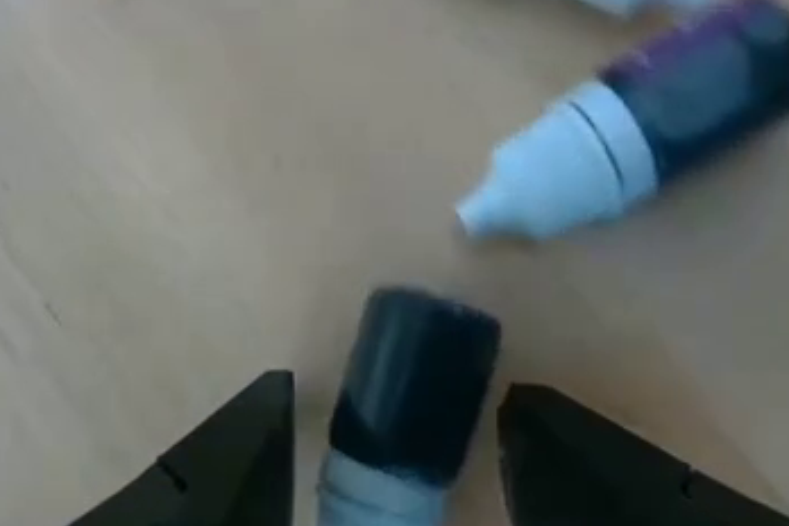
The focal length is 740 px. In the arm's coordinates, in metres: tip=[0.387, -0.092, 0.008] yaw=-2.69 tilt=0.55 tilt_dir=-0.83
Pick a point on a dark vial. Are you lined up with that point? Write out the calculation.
Dark vial: pixel (388, 440)
Where the gripper would land: (407, 408)
Error right in the image ≈ -0.001 m
Error up in the image ≈ -0.004 m
Image right, in the arm's axes = (cos(yaw), sin(yaw)) = (cos(-2.69), sin(-2.69)) = (-0.900, -0.436)
Image up, in the arm's axes = (-sin(yaw), cos(yaw)) = (0.436, -0.900)
Move = error right × image right + error up × image up = -0.001 × (-0.900, -0.436) + (-0.004) × (0.436, -0.900) = (-0.001, 0.004) m
New position = tip + move = (0.387, -0.092) + (-0.001, 0.004) = (0.386, -0.088) m
Length of the move = √((-0.001)² + 0.004²) = 0.004 m
Lined up (within 0.02 m)? 0.004 < 0.02, so yes
